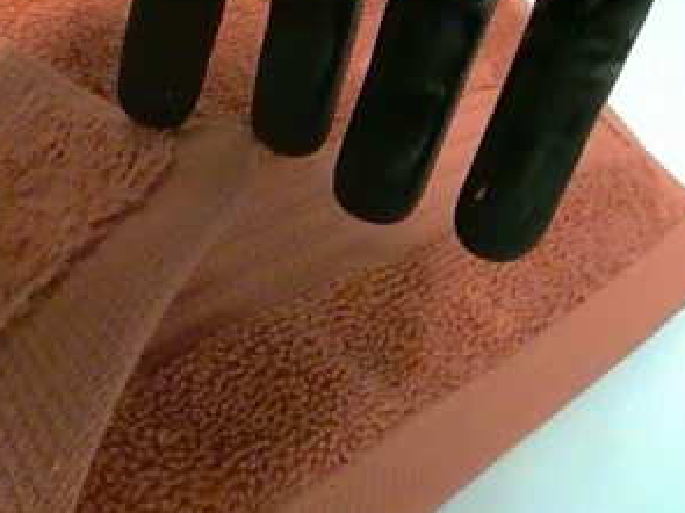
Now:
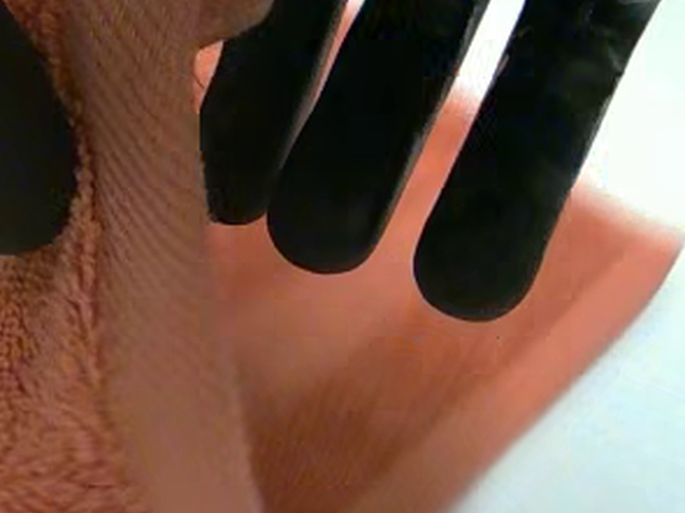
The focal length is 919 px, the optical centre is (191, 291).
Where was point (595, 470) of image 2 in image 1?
out of view
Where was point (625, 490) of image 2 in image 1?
out of view
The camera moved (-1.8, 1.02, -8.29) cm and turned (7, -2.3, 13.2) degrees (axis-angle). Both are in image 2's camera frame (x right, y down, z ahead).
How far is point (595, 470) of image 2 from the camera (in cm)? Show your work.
Same point in image 1: out of view, so can't triangulate
Estimated depth ≈ 24.0 cm
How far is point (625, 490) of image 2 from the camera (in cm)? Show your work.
Same point in image 1: out of view, so can't triangulate
Estimated depth ≈ 23.9 cm
